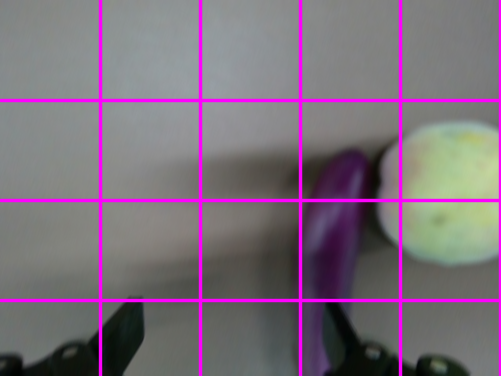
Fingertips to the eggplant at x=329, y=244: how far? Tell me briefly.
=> 67 mm in a straight line.
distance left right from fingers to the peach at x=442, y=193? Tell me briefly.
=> 106 mm right to line up with the peach at x=442, y=193.
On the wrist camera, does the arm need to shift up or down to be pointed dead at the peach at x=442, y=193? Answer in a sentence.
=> Shift up.
